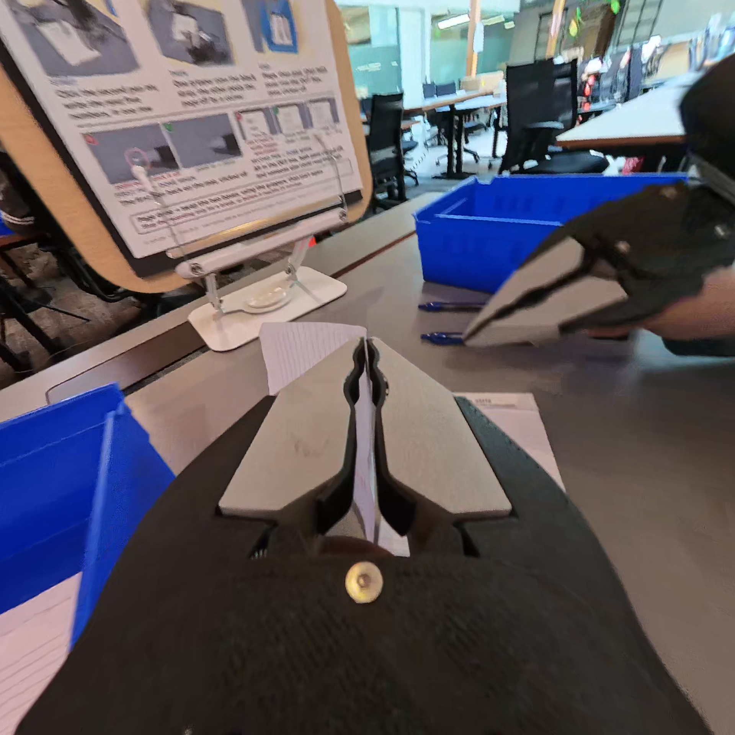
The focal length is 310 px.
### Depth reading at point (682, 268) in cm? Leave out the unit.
17.8

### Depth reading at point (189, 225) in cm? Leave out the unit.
31.3

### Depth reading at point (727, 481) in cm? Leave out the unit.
20.9

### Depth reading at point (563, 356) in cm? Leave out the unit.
32.0

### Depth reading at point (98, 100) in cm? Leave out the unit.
25.0

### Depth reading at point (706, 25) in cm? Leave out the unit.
432.4

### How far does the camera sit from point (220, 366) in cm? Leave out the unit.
38.8

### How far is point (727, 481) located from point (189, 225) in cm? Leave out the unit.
49.0

